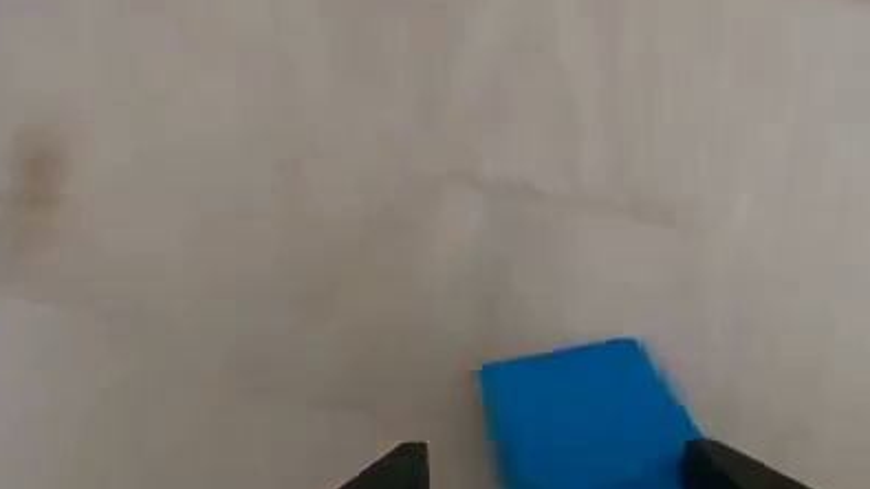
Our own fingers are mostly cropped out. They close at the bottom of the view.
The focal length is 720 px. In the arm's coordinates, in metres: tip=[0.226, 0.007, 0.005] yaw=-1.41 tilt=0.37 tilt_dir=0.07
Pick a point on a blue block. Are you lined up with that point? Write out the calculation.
Blue block: pixel (593, 428)
Going straight down, the gripper lands at: (552, 470)
Error right in the image ≈ 0.007 m
Error up in the image ≈ 0.006 m
Image right, in the arm's axes = (cos(yaw), sin(yaw)) = (cos(-1.41), sin(-1.41)) = (0.160, -0.987)
Image up, in the arm's axes = (-sin(yaw), cos(yaw)) = (0.987, 0.160)
Move = error right × image right + error up × image up = 0.007 × (0.160, -0.987) + 0.006 × (0.987, 0.160) = (0.007, -0.006) m
Target = tip + move = (0.226, 0.007) + (0.007, -0.006) = (0.233, 0.001) m
Length of the move = √(0.007² + (-0.006)²) = 0.009 m
Lined up (within 0.02 m)? 0.009 < 0.02, so yes
